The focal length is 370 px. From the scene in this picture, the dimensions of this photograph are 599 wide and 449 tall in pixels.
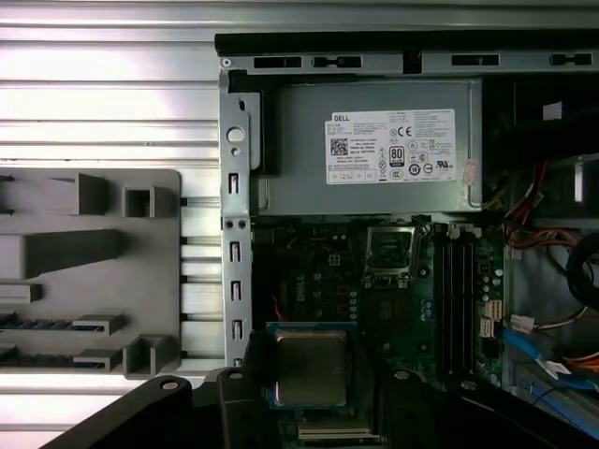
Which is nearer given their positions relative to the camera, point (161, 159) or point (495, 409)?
point (495, 409)

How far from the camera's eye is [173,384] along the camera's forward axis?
10.2 cm

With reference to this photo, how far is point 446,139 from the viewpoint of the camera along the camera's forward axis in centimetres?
22.1

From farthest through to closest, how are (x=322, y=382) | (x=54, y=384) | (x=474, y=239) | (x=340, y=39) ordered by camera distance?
(x=54, y=384)
(x=474, y=239)
(x=340, y=39)
(x=322, y=382)

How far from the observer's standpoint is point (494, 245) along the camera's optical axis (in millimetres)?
365

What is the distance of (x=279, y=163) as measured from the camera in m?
0.220

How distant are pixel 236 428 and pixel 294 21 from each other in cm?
38.4

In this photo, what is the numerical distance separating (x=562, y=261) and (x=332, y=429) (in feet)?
0.962

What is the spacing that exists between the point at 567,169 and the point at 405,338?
0.219 m

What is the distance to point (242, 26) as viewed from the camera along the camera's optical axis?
0.370m

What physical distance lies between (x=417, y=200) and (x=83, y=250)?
0.888ft

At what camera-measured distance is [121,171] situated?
0.374 metres

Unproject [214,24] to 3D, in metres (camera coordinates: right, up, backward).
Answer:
(-0.084, 0.209, -0.371)

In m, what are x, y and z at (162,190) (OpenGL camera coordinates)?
(-0.129, 0.039, -0.353)

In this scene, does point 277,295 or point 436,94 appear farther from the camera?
point 277,295

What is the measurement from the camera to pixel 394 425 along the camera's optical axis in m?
0.085

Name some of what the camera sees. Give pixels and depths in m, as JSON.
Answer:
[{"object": "cpu", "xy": [309, 366], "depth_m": 0.153}, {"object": "grey power supply", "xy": [373, 139], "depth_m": 0.220}, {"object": "green motherboard", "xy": [322, 282], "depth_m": 0.366}]

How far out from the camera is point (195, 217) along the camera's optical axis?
379 millimetres
